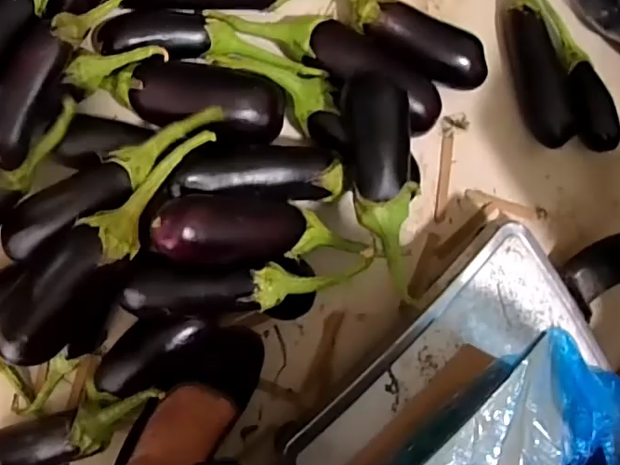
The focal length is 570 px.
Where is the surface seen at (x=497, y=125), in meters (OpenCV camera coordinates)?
(0.227, -0.125, 0.639)

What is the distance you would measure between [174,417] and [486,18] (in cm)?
57.3

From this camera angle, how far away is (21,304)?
0.449 meters

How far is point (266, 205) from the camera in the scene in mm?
512

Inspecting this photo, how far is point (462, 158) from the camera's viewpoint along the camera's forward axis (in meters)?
0.632

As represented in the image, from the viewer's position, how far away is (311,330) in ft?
1.983

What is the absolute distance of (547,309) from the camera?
0.557m

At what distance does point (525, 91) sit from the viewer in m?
0.618

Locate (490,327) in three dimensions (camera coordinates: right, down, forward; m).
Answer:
(0.186, 0.087, 0.550)

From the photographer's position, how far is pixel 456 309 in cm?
53.9

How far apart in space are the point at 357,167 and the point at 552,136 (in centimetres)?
27.4

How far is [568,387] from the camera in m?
0.316

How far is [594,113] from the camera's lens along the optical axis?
61.3cm

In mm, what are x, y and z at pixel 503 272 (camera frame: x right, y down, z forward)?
(196, 34, 545)
